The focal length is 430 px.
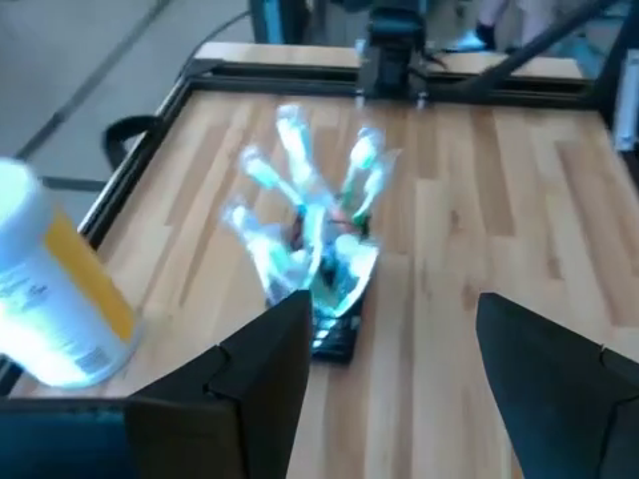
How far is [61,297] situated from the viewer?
0.368 meters

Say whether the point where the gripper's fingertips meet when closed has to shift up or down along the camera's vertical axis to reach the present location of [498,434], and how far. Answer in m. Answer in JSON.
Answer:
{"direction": "down", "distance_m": 0.165}

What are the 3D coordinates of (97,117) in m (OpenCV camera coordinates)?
(-1.167, -0.645, 2.370)

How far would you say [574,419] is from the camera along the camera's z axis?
6.3 cm

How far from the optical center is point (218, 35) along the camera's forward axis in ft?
9.307

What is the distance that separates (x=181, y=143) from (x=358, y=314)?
42.7 cm

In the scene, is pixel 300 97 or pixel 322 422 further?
pixel 300 97

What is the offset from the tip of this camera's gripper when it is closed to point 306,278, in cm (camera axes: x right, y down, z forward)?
(-2.9, 1.2, 25.1)

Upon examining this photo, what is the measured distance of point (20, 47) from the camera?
9.578 ft

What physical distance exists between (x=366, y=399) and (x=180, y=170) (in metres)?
0.437

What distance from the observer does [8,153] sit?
2211 millimetres

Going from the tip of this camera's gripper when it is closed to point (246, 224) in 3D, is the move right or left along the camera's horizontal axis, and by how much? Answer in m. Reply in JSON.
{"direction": "left", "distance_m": 0.073}

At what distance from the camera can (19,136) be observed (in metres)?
2.304

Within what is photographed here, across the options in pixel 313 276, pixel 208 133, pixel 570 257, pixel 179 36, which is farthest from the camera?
pixel 179 36

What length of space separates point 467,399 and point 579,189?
1.218 feet

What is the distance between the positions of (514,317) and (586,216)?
1.888 ft

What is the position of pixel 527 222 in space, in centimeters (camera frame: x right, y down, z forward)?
(28.0, -2.3, 55.8)

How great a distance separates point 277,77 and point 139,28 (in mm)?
2744

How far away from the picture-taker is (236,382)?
2.52 inches

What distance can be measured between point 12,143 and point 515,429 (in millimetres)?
2738

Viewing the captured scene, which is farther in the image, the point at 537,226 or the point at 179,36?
the point at 179,36

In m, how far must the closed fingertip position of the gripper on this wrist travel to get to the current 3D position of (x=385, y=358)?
0.361

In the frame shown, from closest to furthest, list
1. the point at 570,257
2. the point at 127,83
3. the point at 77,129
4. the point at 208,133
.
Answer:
the point at 570,257 < the point at 208,133 < the point at 77,129 < the point at 127,83

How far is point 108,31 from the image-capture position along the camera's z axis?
118.87 inches

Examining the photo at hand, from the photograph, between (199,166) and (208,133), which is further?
(208,133)

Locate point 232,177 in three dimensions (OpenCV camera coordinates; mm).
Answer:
(-127, -91, 648)

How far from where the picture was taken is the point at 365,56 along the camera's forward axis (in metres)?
0.735
